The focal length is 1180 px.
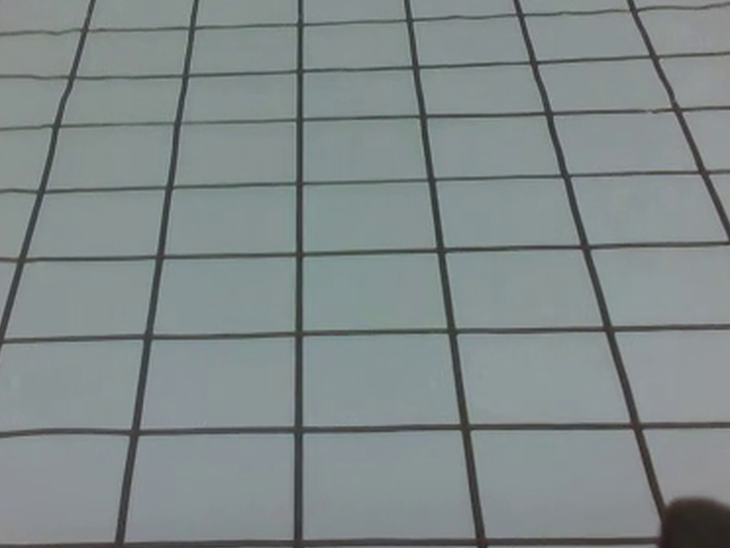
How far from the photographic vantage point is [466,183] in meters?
0.419

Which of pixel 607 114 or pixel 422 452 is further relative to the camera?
pixel 607 114

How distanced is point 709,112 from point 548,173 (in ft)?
0.239

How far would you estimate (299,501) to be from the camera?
0.317 metres

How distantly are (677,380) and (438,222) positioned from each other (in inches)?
3.70

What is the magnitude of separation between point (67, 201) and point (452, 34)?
7.01 inches

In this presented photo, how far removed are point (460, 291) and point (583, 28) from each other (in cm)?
16.7

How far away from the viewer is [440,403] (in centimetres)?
34.4

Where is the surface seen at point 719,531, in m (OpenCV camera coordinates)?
(0.030, 0.022, 0.107)

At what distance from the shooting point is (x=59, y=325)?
0.362 metres

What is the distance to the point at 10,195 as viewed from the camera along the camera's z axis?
1.336ft

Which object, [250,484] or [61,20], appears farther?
[61,20]

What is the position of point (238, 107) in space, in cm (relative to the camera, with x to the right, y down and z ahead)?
(-4.8, -6.4, 44.9)

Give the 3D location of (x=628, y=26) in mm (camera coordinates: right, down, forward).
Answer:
(107, -101, 496)

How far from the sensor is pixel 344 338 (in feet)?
1.188

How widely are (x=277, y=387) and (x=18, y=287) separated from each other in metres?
0.094

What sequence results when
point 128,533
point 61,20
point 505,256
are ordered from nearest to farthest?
point 128,533 → point 505,256 → point 61,20

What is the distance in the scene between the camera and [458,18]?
49.9 cm

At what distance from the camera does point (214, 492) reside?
31.8 cm

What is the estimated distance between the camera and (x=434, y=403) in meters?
0.344

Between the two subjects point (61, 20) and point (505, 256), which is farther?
point (61, 20)

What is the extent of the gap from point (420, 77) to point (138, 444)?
204 millimetres

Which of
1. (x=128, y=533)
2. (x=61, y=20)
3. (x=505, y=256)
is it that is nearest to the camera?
(x=128, y=533)
